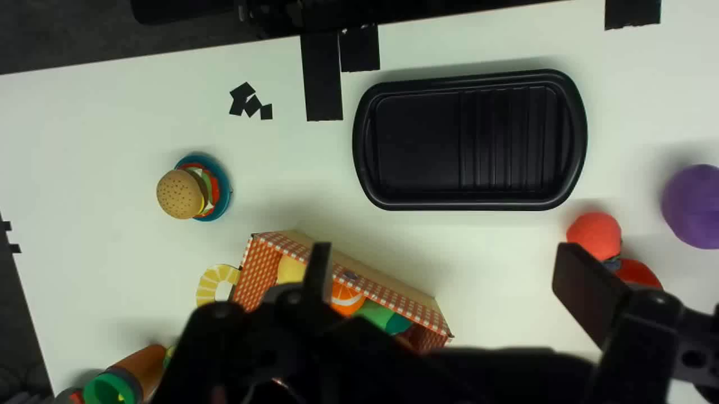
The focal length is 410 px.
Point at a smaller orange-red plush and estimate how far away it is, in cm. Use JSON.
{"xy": [595, 232], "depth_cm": 44.6}
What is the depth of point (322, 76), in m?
0.520
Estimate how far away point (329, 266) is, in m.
0.144
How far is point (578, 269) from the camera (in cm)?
13.8
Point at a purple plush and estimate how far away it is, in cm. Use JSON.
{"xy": [690, 197], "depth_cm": 38.9}
